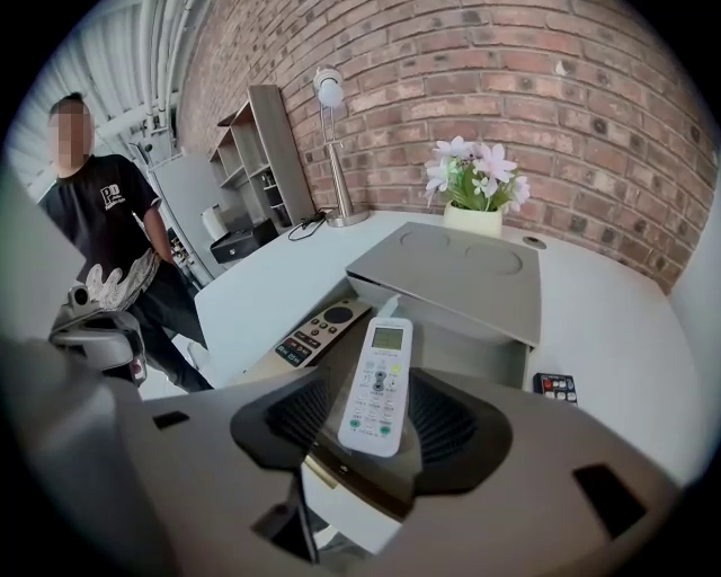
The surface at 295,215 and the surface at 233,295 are forty-seven centimetres apart.
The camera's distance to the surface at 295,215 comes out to sixty-eight centimetres.
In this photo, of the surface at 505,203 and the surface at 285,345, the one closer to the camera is the surface at 285,345.
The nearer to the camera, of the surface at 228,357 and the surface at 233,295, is the surface at 228,357.
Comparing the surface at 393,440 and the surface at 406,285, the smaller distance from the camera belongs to the surface at 393,440.
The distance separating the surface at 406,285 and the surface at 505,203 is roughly twenty-six centimetres.
